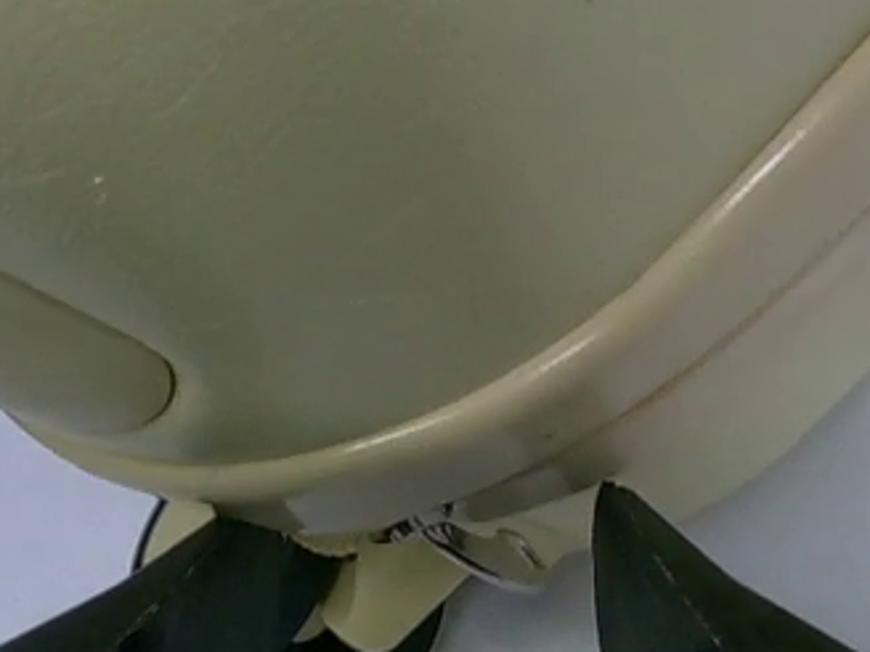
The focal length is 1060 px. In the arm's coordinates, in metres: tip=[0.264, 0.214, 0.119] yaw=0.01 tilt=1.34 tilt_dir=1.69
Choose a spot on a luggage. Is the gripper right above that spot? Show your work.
Luggage: pixel (415, 56)
Going straight down, the gripper lands at: (433, 522)
Error right in the image ≈ 0.032 m
Error up in the image ≈ 0.020 m
Image right, in the arm's axes = (cos(yaw), sin(yaw)) = (cos(0.01), sin(0.01)) = (1.000, 0.010)
Image up, in the arm's axes = (-sin(yaw), cos(yaw)) = (-0.010, 1.000)
Move = error right × image right + error up × image up = 0.032 × (1.000, 0.010) + 0.020 × (-0.010, 1.000) = (0.032, 0.020) m
New position = tip + move = (0.264, 0.214) + (0.032, 0.020) = (0.296, 0.234) m
Distance to move = √(0.032² + 0.020²) = 0.038 m
Lined up (within 0.02 m)? 0.038 ≥ 0.02, so no
